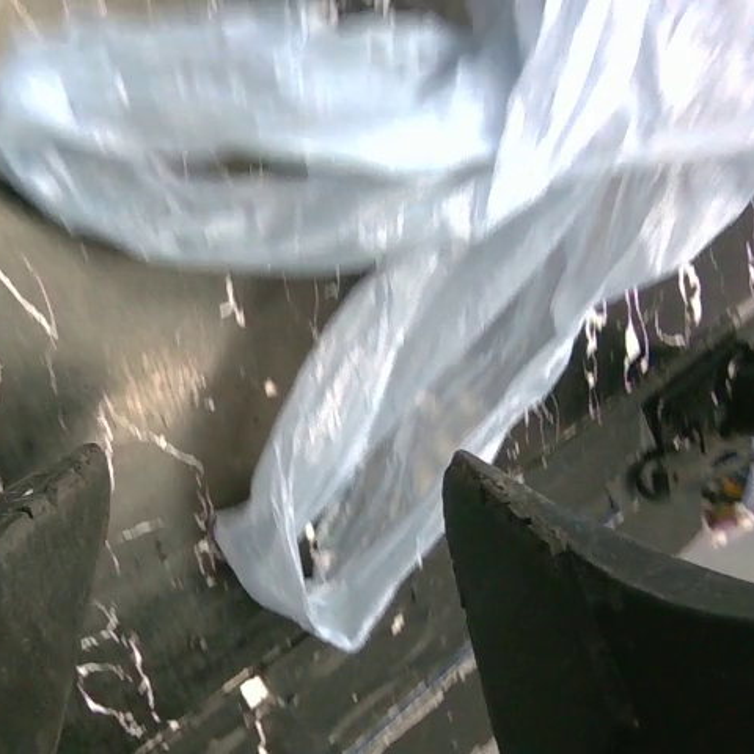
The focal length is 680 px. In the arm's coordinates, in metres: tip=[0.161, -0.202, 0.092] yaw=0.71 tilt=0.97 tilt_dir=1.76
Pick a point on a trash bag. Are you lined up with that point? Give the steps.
Trash bag: pixel (516, 164)
Where the gripper would land if lowered vertically: (122, 420)
Gap right in the image: about 0.080 m
Gap up in the image: about 0.076 m
Image right, in the arm's axes = (cos(yaw), sin(yaw)) = (cos(0.71), sin(0.71)) = (0.758, 0.652)
Image up, in the arm's axes = (-sin(yaw), cos(yaw)) = (-0.652, 0.758)
Move = gap right * image right + gap up * image up = 0.080 * (0.758, 0.652) + 0.076 * (-0.652, 0.758) = (0.011, 0.110) m
Target = tip + move = (0.161, -0.202) + (0.011, 0.110) = (0.172, -0.092) m
Length of the move = sqrt(0.011^2 + 0.110^2) = 0.111 m
Lined up (within 0.02 m)? 0.111 >= 0.02, so no
